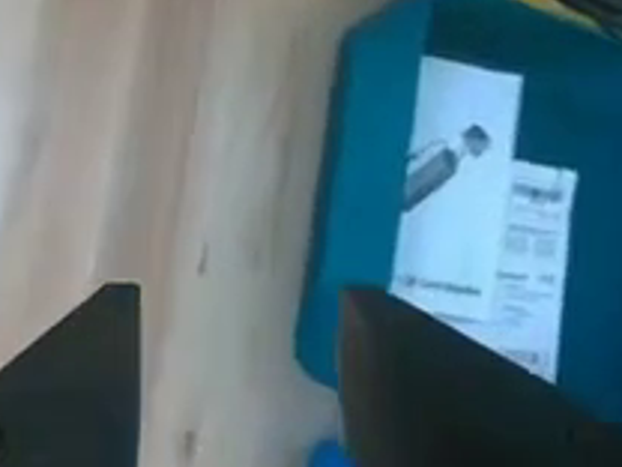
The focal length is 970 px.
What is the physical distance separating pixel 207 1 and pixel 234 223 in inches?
3.87

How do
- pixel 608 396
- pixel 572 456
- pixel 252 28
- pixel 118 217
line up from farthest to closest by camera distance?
pixel 608 396 > pixel 252 28 > pixel 118 217 > pixel 572 456

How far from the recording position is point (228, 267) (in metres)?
0.431

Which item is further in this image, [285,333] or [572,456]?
[285,333]

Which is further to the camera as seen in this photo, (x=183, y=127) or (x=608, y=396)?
(x=608, y=396)

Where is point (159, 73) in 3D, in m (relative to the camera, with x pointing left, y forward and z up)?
(0.065, 0.408, 0.068)

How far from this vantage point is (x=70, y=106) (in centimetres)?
38.3

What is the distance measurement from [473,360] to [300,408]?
37.4cm

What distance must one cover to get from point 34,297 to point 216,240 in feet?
0.286

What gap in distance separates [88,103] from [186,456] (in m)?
0.156

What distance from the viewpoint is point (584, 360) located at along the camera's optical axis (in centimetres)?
56.5

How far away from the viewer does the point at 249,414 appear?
17.33 inches

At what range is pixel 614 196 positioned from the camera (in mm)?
577

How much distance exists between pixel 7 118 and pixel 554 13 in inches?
9.67

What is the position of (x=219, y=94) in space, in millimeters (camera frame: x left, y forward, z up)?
(41, 426, 61)

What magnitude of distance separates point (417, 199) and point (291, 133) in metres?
0.064

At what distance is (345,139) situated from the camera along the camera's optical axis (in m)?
0.439

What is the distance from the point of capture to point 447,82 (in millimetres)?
461

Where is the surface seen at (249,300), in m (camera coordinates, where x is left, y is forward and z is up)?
(0.029, 0.438, -0.030)

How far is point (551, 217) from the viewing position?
51.8 cm

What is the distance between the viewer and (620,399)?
582 millimetres

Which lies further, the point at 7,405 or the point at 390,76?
the point at 390,76

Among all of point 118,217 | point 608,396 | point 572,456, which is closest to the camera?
point 572,456
